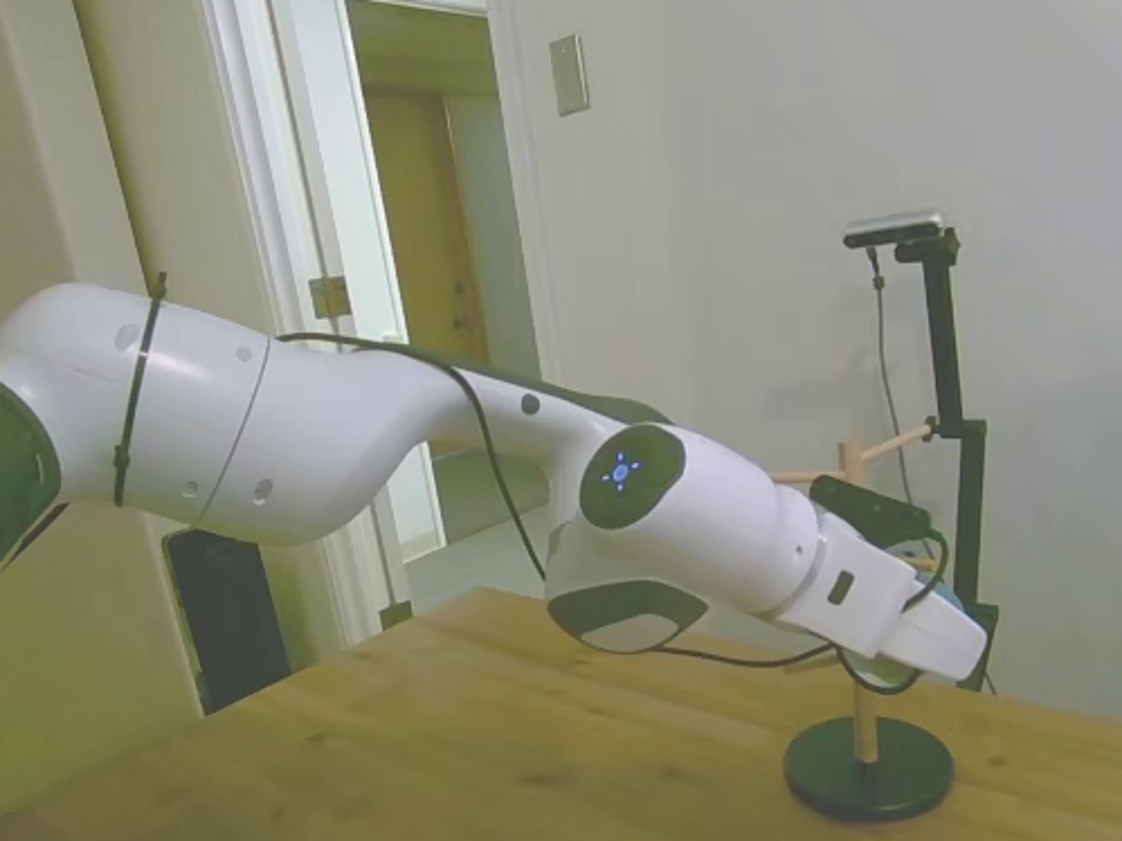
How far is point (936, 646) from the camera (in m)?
0.534
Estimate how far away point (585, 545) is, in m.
0.518
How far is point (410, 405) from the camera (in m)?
0.493
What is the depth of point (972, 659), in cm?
55.0
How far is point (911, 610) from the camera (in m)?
0.532
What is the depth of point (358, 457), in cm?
42.1
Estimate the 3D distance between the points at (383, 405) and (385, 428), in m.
0.020
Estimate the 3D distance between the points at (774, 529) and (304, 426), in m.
0.270
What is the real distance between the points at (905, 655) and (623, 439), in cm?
21.5
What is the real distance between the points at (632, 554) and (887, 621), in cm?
15.8
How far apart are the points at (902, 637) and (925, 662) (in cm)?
2.2
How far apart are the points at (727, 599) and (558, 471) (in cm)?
14.8
